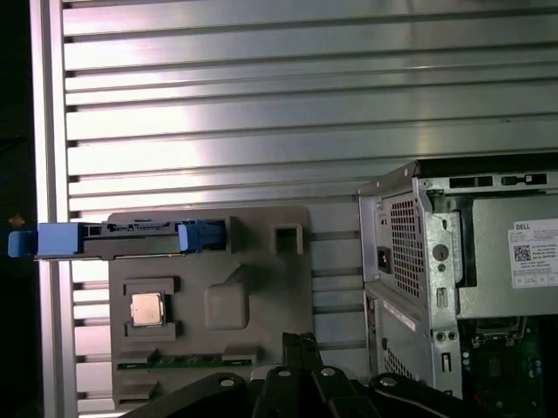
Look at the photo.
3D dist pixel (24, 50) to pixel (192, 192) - 1293 mm
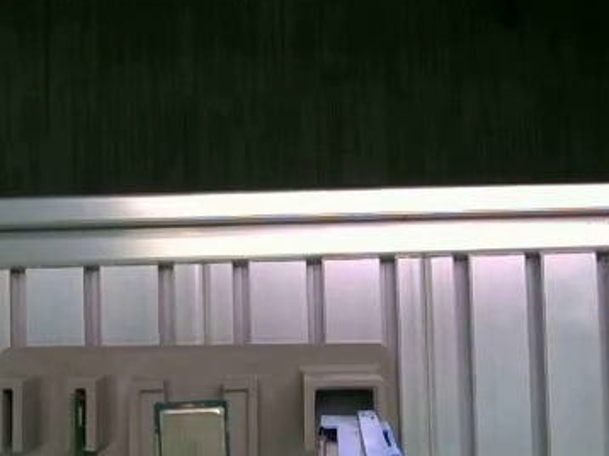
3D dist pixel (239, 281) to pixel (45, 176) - 930 mm
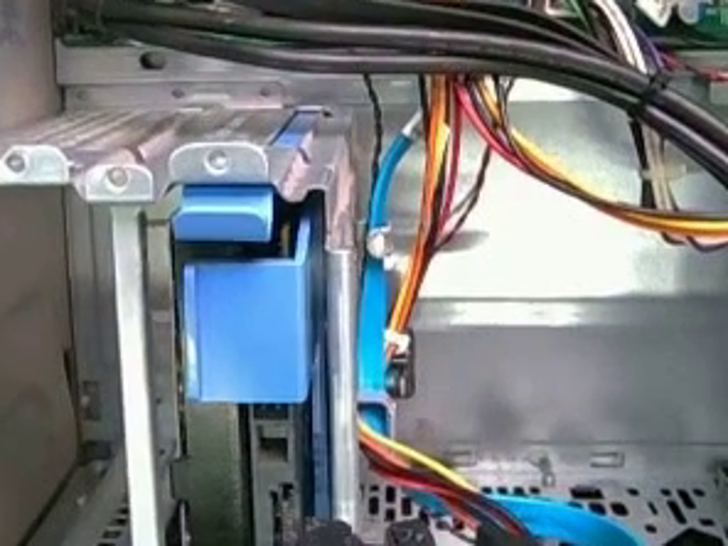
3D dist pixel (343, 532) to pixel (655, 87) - 136 mm
